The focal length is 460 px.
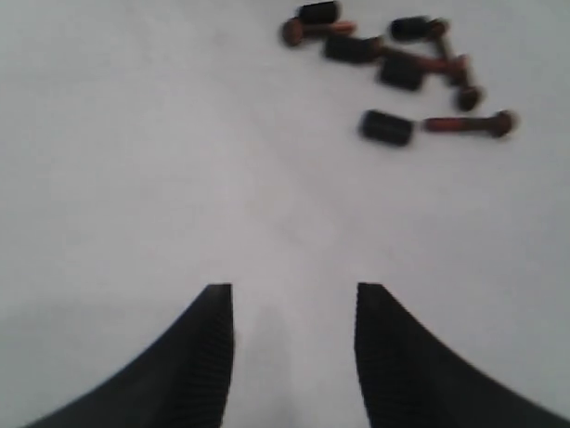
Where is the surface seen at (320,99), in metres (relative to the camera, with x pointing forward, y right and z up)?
(0.323, 0.025, 0.081)

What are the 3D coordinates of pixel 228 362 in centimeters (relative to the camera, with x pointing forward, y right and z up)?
(11.3, -1.4, -3.6)

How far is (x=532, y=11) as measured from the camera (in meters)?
0.51

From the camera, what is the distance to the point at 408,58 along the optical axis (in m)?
0.37

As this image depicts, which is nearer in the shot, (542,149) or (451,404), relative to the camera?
(451,404)

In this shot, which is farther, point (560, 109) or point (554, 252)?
point (560, 109)

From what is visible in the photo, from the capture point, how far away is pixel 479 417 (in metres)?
0.06

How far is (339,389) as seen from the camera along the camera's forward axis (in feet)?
0.67

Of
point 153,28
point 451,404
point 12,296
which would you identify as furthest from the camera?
point 153,28

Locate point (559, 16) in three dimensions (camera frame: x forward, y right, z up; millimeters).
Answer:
(528, 320, 231)

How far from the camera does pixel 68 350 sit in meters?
0.18

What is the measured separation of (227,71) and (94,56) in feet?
0.28

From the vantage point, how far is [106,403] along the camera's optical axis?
2.71 inches

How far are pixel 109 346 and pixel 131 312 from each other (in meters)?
0.02

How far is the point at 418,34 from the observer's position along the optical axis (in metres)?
0.40

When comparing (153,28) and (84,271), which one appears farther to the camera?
(153,28)

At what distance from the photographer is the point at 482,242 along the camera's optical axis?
27.9cm

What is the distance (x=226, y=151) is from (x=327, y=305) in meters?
0.11

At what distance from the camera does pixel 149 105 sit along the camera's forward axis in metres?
0.28

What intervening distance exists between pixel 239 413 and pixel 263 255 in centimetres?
7.4

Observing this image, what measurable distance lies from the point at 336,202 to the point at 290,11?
0.20 m

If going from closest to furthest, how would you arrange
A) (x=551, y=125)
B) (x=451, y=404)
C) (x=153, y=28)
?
(x=451, y=404)
(x=153, y=28)
(x=551, y=125)

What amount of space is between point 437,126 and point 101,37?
0.783 feet
